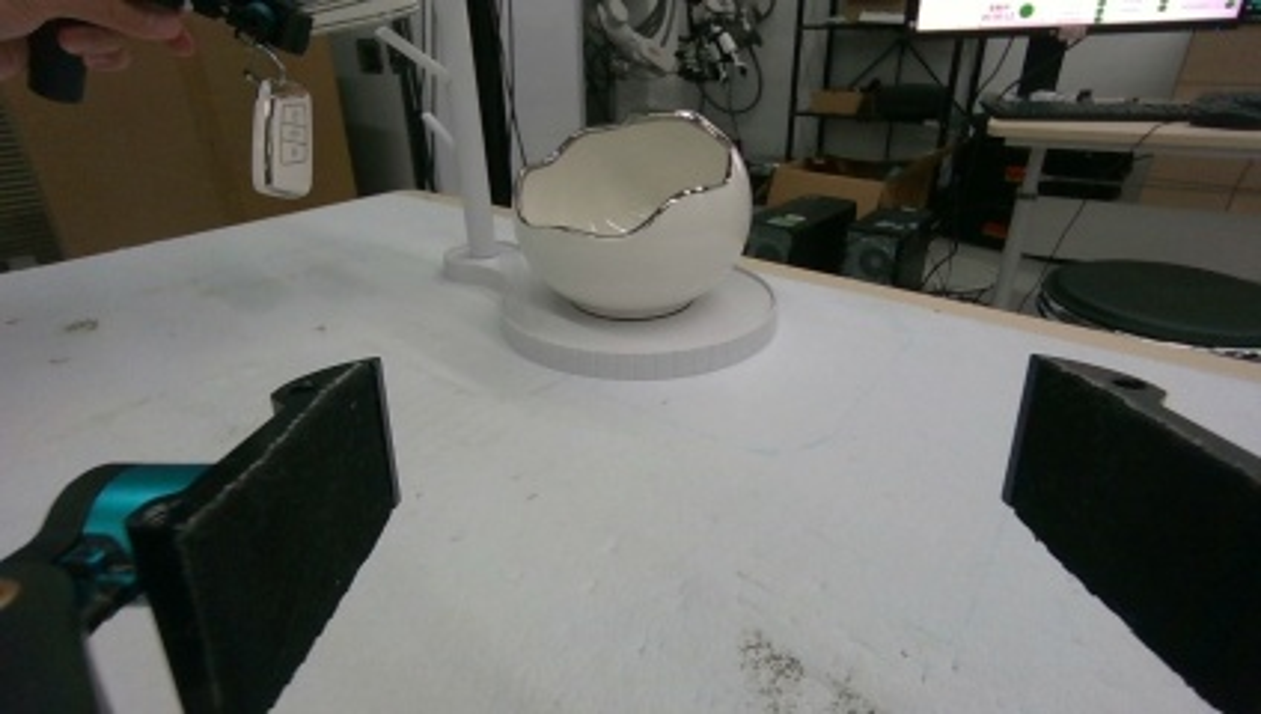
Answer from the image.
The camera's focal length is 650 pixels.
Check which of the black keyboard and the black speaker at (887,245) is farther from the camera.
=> the black speaker
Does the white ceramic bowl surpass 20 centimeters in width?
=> no
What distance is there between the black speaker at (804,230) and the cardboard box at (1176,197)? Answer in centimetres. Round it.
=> ~93 centimeters
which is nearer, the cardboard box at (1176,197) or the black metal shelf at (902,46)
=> the cardboard box
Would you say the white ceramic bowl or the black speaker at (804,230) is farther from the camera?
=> the black speaker
